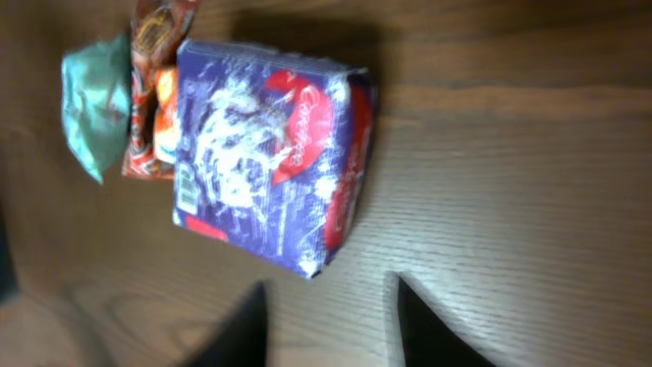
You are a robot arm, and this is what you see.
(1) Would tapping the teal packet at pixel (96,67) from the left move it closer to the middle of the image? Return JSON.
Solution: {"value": "yes"}
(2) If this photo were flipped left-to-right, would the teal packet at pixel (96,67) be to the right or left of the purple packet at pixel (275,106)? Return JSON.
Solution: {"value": "right"}
